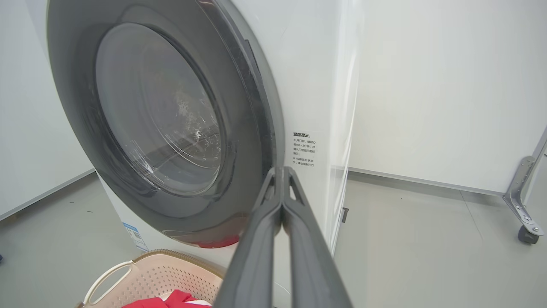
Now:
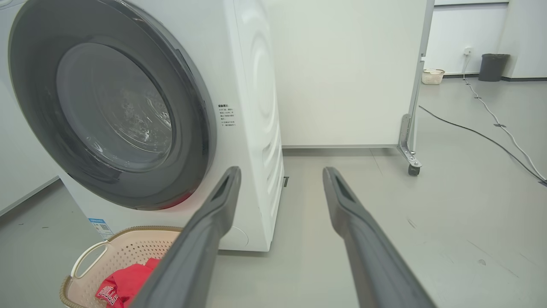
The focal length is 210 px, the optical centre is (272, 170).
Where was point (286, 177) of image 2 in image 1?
[345, 208]
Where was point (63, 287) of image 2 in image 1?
out of view
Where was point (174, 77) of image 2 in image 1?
[236, 85]
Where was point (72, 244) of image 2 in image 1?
[108, 239]
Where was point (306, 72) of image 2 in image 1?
[396, 84]
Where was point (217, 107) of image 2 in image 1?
[291, 135]
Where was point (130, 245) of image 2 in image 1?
[156, 268]
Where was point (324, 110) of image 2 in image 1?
[409, 134]
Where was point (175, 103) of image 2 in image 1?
[232, 121]
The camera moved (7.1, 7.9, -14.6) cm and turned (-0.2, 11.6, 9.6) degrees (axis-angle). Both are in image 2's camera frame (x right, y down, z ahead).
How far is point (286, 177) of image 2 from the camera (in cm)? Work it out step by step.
Same point in image 1: (345, 208)
Lens distortion: small
With the camera's turn undone = (345, 208) rotated by (0.2, -11.6, -9.6) degrees = (305, 197)
Disparity in y = 197 - 177 = 20 px
Pixels from centre = 197 - 170 = 27 px
Depth = (focal length * move down - pixels from centre * move ahead) / disparity = (210 * 7.9 - 27 * (-14.6)) / 20 = (1659 - (-394.2)) / 20 = 2053.2 / 20 = 102.7 cm
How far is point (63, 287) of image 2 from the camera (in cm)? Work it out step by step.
Same point in image 1: out of view, so can't triangulate
Estimated depth ≈ 43.7 cm
